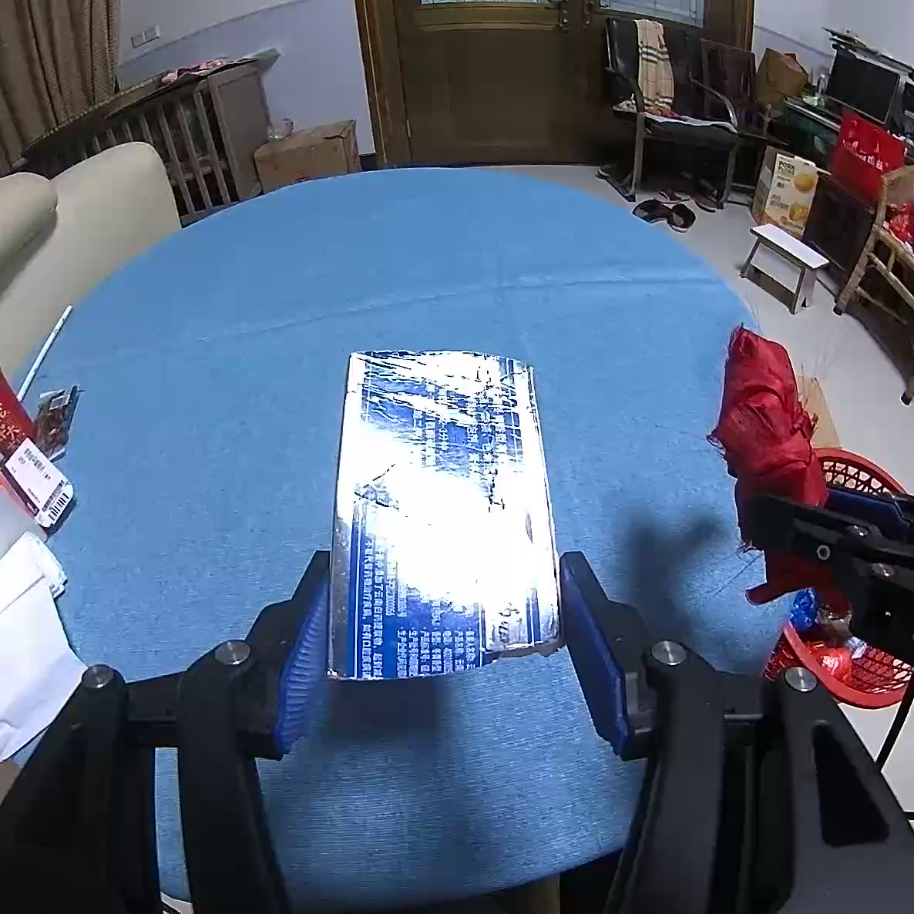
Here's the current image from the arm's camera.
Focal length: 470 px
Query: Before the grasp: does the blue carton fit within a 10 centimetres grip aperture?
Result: Yep
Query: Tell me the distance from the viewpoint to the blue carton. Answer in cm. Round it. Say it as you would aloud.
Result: Twelve centimetres
